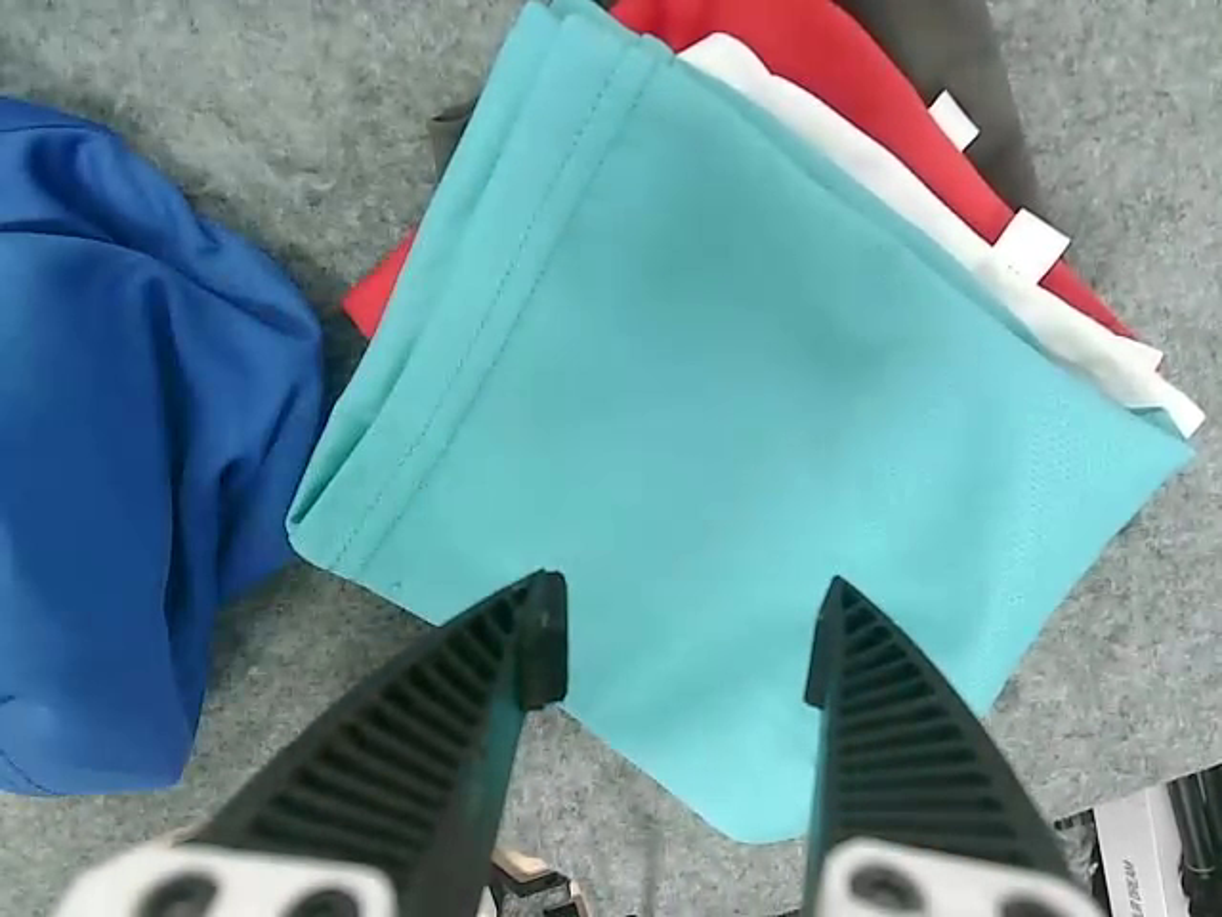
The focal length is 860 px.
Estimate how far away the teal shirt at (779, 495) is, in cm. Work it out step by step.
Actual span ≈ 15.6 cm
Edge pixels: (413, 255), (1020, 654)
Apparent span = √((1020 - 413)² + (654 - 255)²) = 726 px
Distance = focal length × actual span / apparent span = 860 × 15.6 / 726 = 18.5 cm
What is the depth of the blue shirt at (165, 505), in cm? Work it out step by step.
Actual span ≈ 15.1 cm
Edge pixels: (165, 178), (165, 788)
Apparent span = 788 - 178 = 610 px
Distance = focal length × actual span / apparent span = 860 × 15.1 / 610 = 21.3 cm
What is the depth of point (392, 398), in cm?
20.0
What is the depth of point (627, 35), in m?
0.16
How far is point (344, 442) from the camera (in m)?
0.21
